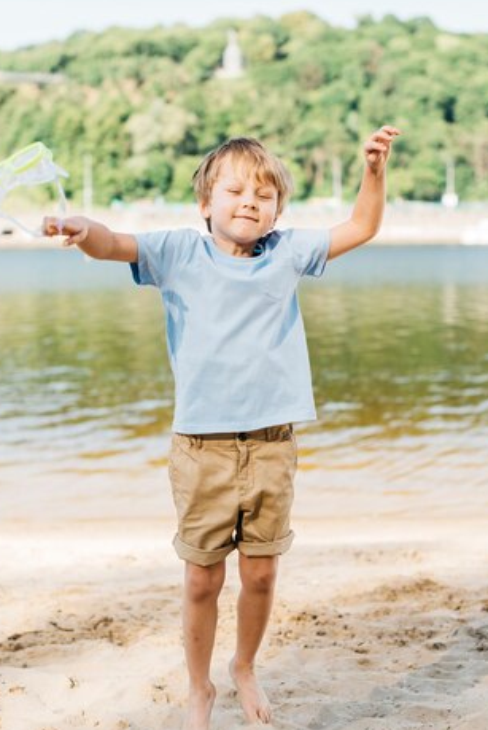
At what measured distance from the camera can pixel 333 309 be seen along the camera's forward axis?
104 ft

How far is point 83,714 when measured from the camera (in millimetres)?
3657

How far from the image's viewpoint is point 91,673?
409 centimetres

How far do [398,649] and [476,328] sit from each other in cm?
2126

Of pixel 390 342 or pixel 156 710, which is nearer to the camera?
pixel 156 710

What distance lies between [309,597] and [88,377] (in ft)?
39.3

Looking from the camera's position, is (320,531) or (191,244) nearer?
(191,244)

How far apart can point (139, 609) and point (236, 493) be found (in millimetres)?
2030

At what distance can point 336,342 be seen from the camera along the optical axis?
71.6 feet

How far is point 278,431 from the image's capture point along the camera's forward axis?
10.7 ft

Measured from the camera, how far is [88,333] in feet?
81.4

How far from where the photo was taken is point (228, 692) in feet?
12.8

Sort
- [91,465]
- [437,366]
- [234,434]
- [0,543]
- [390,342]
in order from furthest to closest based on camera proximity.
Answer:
[390,342], [437,366], [91,465], [0,543], [234,434]

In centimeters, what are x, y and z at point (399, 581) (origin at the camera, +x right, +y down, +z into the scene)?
(77, 107, 550)

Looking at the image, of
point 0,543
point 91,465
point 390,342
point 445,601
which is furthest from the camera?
point 390,342

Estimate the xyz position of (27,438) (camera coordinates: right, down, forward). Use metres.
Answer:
(-2.31, 0.78, 11.92)

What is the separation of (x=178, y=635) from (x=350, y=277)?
45886mm

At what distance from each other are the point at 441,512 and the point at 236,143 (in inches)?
221

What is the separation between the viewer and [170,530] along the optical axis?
7.92 metres

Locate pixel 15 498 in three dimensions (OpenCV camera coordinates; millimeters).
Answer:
(-1892, 1104, 9209)

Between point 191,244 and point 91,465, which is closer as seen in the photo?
point 191,244

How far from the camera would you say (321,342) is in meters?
22.0

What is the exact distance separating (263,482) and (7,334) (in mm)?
21929
